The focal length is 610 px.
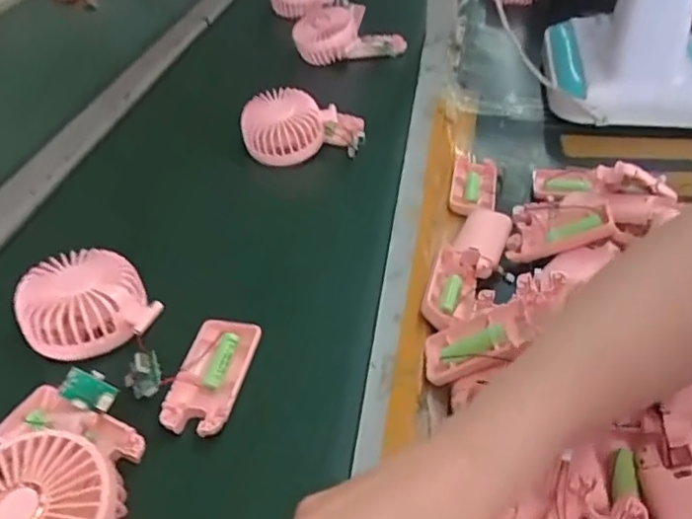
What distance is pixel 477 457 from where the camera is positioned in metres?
0.24

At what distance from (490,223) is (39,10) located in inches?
34.82

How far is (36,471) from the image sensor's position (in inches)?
13.65

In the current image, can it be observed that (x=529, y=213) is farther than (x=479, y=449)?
Yes

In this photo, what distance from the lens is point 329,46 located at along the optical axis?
2.669 ft

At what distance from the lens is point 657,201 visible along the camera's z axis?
1.655ft

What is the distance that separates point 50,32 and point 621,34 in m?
0.86

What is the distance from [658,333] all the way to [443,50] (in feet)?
1.97

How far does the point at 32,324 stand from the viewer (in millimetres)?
449

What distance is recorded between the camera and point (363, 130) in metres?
0.66

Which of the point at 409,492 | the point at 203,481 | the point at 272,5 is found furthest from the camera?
the point at 272,5

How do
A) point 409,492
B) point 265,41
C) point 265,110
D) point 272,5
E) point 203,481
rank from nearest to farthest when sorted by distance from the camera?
1. point 409,492
2. point 203,481
3. point 265,110
4. point 265,41
5. point 272,5

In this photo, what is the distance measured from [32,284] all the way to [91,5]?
30.92 inches

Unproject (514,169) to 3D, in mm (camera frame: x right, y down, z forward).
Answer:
(184, -98, 652)

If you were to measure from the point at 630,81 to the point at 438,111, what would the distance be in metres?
0.24

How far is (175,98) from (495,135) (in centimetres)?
35.3

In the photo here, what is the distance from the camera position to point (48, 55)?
945 mm

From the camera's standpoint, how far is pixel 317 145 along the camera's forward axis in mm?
653

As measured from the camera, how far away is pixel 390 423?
41.0 cm

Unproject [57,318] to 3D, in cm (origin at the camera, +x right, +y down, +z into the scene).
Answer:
(-20.5, 4.2, 44.8)

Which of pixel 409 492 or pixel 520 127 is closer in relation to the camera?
pixel 409 492

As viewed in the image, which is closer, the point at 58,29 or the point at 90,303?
the point at 90,303

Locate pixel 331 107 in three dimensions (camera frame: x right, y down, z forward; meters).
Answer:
(-0.016, -0.168, 0.672)
